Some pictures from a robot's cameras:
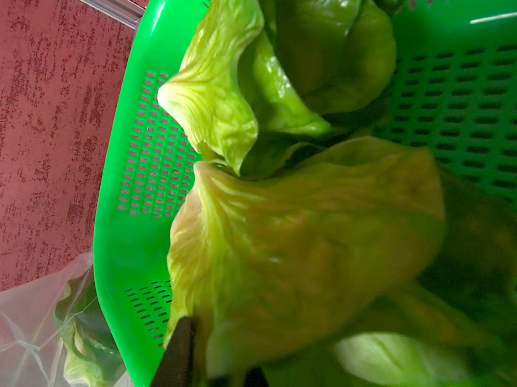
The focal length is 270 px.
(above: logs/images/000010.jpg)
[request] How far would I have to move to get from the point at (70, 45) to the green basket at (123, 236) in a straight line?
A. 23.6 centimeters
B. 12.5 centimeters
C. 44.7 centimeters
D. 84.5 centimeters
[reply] C
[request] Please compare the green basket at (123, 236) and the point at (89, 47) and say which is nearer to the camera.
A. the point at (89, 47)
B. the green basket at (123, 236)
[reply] B
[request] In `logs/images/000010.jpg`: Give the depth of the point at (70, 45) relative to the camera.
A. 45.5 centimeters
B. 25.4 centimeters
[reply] A
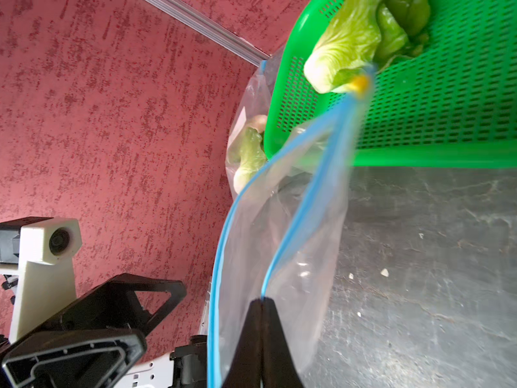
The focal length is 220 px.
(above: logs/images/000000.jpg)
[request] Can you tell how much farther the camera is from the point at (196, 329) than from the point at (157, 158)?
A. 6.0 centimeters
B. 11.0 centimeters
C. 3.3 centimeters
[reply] B
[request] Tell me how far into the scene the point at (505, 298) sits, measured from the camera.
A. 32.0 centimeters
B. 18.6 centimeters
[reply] B
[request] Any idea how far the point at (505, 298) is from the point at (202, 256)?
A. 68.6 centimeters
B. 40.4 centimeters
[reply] A
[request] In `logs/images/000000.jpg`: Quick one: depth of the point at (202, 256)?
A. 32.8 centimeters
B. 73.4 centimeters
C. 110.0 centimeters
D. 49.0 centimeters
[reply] B
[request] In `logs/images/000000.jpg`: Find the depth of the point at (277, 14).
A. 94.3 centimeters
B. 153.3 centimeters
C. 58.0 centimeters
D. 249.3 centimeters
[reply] C
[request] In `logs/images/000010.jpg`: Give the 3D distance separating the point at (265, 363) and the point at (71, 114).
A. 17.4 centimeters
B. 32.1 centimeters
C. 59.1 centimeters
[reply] C
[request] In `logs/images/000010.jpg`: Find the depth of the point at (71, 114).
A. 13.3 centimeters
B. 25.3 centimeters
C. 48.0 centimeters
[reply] C
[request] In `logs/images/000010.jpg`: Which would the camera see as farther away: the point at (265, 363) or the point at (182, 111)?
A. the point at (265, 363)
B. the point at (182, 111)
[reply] B
